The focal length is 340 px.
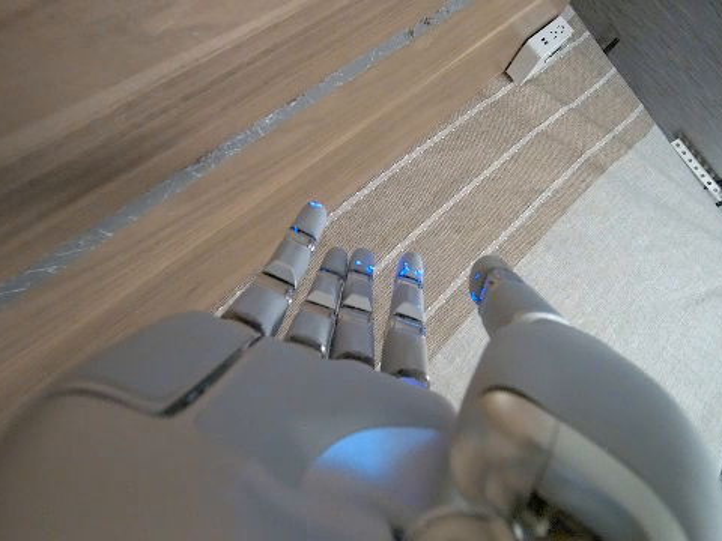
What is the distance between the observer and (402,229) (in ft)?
1.883

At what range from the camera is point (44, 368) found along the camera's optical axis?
0.297m

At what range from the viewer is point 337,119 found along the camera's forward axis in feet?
1.112

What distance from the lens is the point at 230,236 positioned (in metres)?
0.360

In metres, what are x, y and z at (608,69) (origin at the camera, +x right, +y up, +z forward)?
(0.619, 0.461, 0.810)

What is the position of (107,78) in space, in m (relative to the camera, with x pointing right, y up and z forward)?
(-0.112, 0.079, 0.162)

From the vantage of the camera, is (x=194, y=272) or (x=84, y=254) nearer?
(x=84, y=254)

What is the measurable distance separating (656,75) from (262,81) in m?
2.120

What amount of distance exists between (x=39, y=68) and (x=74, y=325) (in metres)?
0.205

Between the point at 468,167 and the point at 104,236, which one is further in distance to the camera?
the point at 468,167

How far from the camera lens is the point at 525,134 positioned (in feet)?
2.263

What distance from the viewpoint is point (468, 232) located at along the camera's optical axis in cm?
60.0

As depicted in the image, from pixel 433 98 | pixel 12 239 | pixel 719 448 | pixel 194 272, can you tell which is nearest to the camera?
pixel 12 239

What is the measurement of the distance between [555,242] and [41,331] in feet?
2.379

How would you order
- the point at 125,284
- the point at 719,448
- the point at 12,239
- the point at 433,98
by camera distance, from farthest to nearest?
the point at 719,448 → the point at 433,98 → the point at 125,284 → the point at 12,239

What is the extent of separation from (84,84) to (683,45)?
2.183 metres

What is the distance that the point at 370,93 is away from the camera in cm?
35.1

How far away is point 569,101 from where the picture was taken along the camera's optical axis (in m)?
0.745

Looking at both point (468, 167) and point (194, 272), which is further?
point (468, 167)

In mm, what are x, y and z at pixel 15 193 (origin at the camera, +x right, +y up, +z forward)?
(-160, 33, 172)

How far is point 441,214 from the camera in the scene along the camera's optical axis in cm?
59.8

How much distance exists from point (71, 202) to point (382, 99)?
0.296 m

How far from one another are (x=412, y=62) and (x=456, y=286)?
327 millimetres
